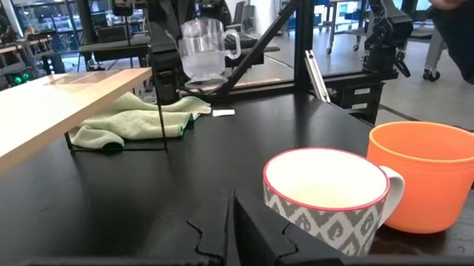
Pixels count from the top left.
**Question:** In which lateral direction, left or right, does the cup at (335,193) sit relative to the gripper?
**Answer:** right

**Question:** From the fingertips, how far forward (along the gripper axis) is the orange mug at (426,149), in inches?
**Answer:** approx. 6.8 in

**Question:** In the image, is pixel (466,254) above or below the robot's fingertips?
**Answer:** below

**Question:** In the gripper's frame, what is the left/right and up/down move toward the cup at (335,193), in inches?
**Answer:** 2.9 in right and 1.1 in down

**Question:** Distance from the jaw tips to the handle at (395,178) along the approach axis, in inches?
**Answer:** approx. 3.7 in

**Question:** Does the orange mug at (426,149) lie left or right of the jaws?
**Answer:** right

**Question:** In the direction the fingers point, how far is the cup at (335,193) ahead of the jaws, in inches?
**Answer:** approx. 2.4 in

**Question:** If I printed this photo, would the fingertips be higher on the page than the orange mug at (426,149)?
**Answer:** no

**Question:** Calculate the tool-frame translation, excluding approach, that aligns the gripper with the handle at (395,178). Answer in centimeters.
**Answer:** 13.5 cm right and 3.2 cm down

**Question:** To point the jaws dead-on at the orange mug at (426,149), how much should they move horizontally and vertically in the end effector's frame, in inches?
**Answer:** 8.7 in right and 1.4 in down

